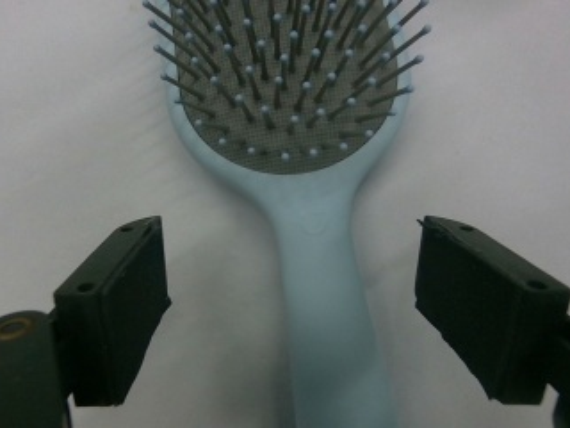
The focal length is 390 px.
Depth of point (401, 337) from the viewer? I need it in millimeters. ~123 millimeters
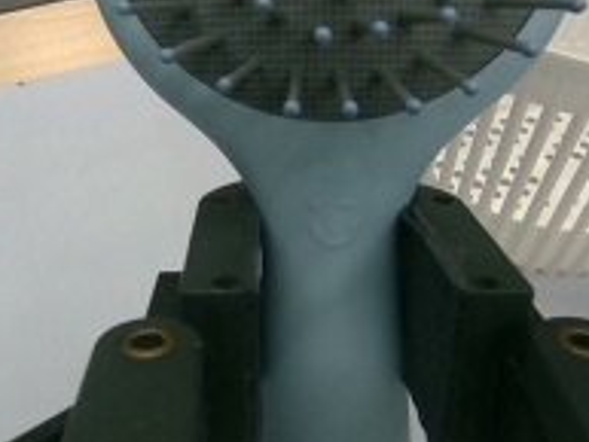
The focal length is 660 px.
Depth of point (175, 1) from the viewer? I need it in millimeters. ~82 millimeters
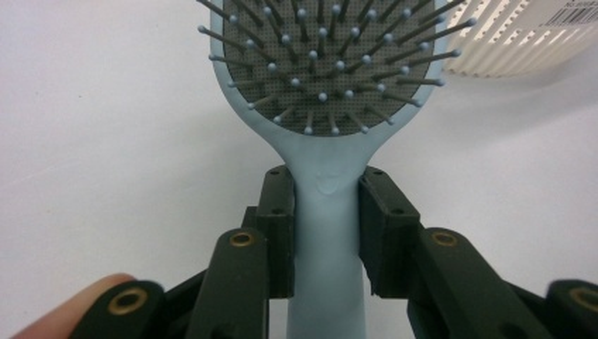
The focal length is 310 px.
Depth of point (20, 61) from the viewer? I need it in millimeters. ~197 millimeters
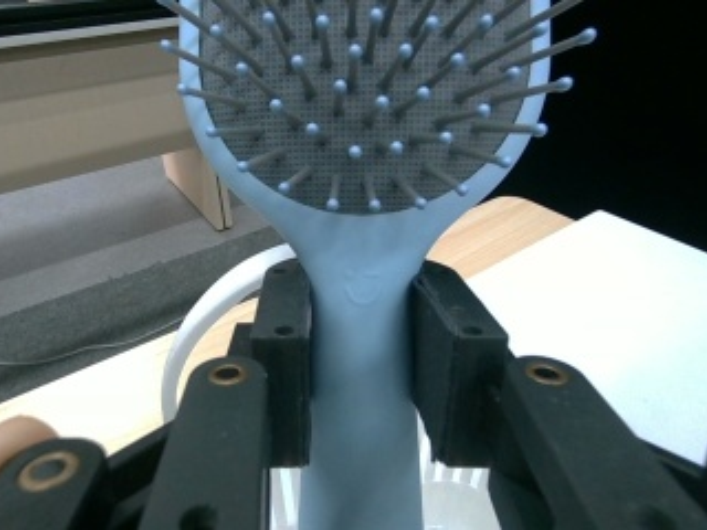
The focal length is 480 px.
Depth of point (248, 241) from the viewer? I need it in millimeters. ~1700 millimeters
